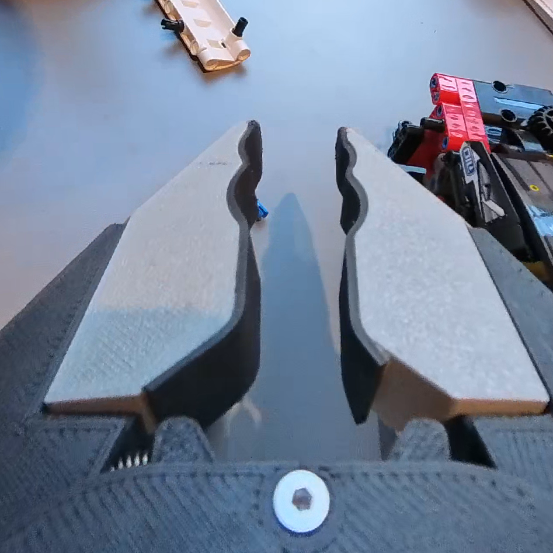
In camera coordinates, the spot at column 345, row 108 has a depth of 22.5 cm.
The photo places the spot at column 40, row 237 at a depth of 17.7 cm.
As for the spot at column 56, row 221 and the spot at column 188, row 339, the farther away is the spot at column 56, row 221.
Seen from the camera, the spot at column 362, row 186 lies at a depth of 10.4 cm.
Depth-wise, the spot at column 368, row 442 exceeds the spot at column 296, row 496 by 11.2 cm.
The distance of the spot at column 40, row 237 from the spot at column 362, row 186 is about 12.8 cm.
